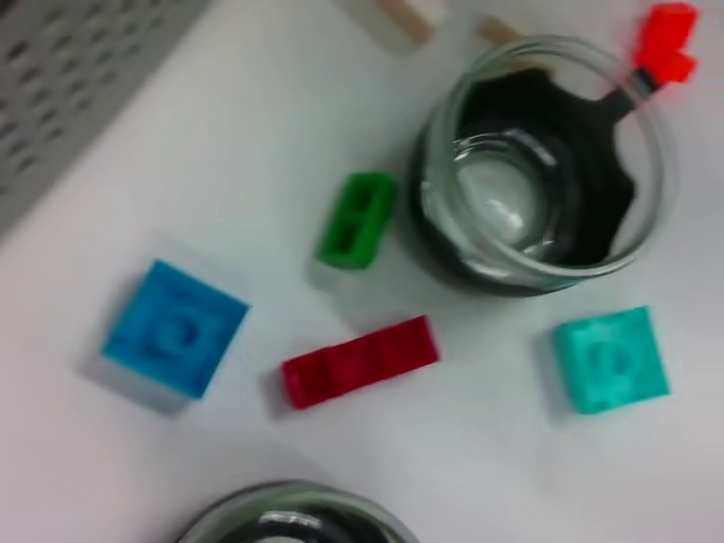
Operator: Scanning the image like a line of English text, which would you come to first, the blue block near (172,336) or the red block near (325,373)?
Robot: The blue block.
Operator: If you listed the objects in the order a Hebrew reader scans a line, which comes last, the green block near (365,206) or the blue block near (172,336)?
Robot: The blue block.
